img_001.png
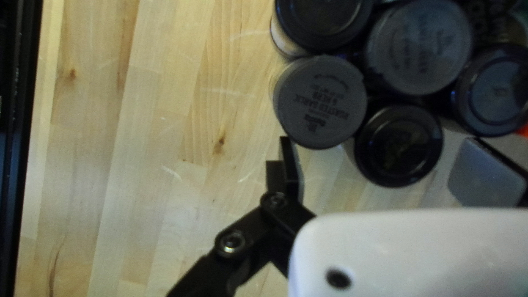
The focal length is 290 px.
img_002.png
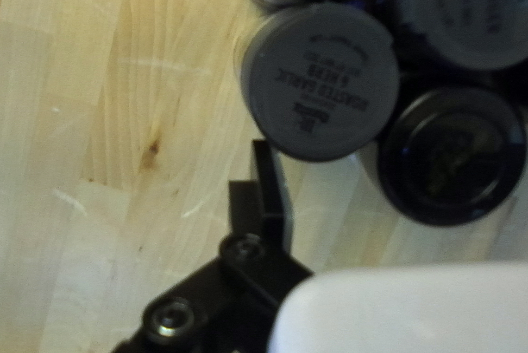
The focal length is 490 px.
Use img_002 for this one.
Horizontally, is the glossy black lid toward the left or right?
Right.

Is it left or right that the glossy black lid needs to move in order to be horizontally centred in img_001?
Left.

